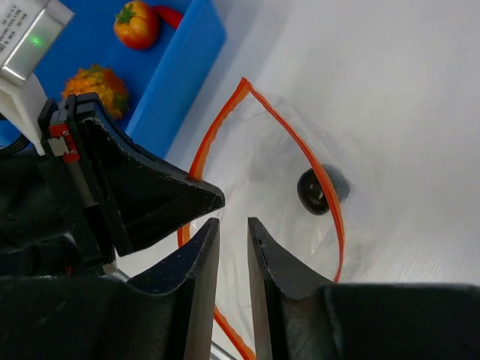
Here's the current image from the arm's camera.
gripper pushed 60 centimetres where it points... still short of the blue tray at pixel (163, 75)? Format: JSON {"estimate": false}
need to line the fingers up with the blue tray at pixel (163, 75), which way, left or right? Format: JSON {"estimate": "left"}
